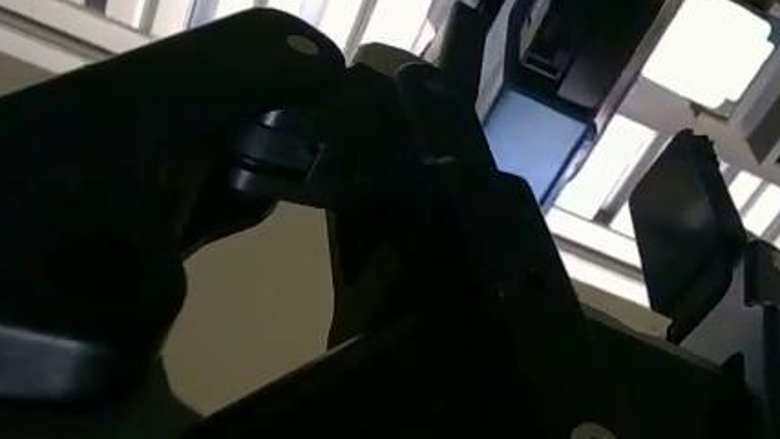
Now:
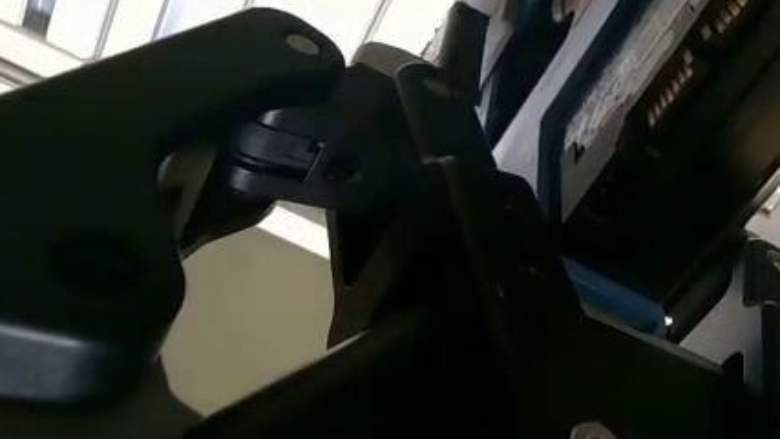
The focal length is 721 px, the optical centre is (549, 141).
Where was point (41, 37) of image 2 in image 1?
[101, 14]
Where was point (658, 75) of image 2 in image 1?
out of view
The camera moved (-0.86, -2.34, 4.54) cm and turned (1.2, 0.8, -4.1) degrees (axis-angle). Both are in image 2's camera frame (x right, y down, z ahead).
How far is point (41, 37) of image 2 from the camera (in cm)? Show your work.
In image 1: (101, 14)
Lens distortion: small
Without the rotation = (101, 14) rotated by (-1.2, -0.8, 4.1) degrees = (99, -4)
Parallax in x = 99 - 41 = 58 px
Pixels from centre = 99 - 549 = -450 px
Depth = (focal length × move right - pixels from centre × move ahead) / parallax = (721 × (-0.86) - (-450) × 4.54) / 58 = (-620.06 - (-2043)) / 58 = 1422.94 / 58 = 24.5 cm
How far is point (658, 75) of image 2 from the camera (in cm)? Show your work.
In image 1: out of view, so can't triangulate
Depth ≈ 9.1 cm
